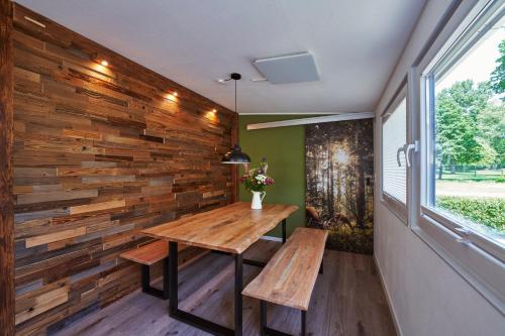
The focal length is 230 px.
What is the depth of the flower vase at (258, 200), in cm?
306.5
